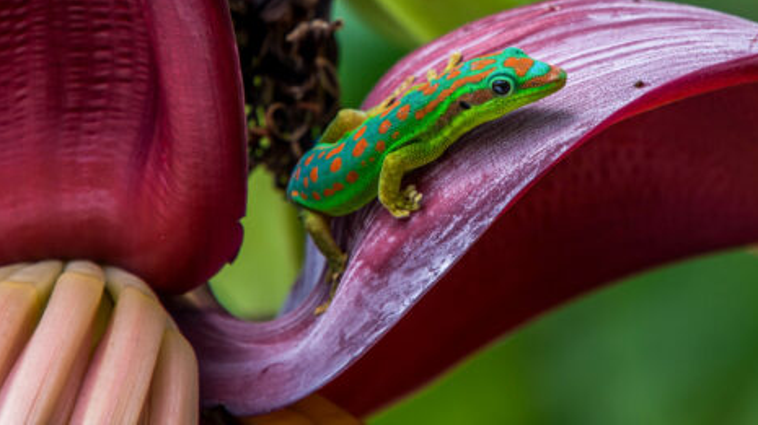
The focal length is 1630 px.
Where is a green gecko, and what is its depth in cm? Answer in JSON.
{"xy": [406, 139], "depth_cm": 29.5}
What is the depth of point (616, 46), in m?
0.281
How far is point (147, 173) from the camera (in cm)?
30.0
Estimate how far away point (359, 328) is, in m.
0.274
